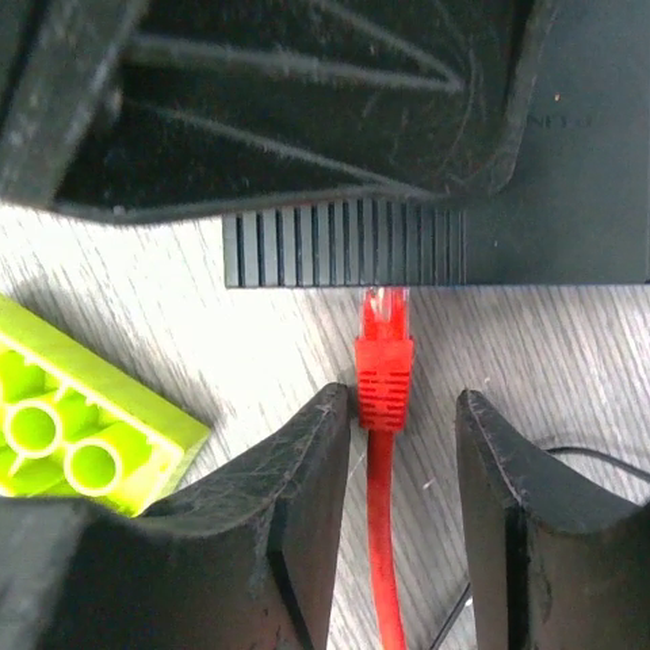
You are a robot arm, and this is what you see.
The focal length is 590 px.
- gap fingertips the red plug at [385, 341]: 2 cm
